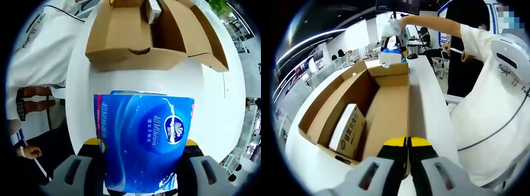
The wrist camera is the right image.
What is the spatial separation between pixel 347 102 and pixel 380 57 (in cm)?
23.2

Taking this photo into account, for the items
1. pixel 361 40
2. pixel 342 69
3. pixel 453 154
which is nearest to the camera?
pixel 453 154

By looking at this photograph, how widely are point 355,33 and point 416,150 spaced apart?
537.0cm

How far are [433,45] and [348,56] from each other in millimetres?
3917

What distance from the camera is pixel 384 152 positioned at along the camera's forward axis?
6.7cm

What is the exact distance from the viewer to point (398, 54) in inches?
12.08

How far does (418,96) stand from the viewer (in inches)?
11.09

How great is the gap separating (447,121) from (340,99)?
0.878 feet

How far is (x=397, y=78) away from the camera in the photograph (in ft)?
1.020

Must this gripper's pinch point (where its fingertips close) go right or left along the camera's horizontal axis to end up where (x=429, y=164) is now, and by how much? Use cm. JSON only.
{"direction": "right", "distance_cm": 2.0}

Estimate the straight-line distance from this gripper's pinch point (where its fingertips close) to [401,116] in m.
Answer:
0.101

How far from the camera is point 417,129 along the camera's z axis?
0.644 ft

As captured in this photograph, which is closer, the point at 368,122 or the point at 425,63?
the point at 368,122

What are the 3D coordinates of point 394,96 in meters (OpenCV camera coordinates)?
(-0.036, -0.009, 0.288)

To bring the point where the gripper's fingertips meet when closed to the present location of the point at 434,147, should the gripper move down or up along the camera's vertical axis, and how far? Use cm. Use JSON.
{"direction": "down", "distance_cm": 5.1}

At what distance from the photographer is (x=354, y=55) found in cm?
329.3

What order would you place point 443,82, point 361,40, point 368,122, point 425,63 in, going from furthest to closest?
1. point 361,40
2. point 443,82
3. point 425,63
4. point 368,122

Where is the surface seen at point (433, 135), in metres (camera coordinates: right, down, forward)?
(0.065, 0.081, 0.178)

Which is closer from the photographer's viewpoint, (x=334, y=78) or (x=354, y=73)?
(x=354, y=73)

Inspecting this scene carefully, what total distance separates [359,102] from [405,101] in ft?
0.471

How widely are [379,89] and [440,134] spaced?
270mm

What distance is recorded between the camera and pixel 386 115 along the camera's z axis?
233mm

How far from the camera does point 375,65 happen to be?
23.85 inches

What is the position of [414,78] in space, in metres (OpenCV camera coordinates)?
(0.038, -0.093, 0.377)

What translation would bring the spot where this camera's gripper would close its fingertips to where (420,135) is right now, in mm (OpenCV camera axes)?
(38, 31, 58)

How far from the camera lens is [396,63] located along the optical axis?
0.915 feet

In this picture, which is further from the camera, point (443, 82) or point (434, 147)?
point (443, 82)
